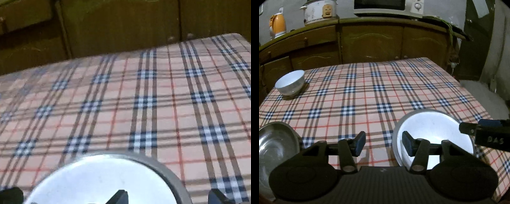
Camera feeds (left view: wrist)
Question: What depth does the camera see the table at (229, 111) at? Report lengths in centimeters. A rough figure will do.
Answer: 35 centimetres

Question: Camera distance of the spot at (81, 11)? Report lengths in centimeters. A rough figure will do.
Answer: 72 centimetres

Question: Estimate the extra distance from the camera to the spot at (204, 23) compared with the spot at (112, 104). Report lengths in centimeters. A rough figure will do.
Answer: 25 centimetres

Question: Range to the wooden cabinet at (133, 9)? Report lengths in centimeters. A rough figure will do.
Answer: 69 centimetres

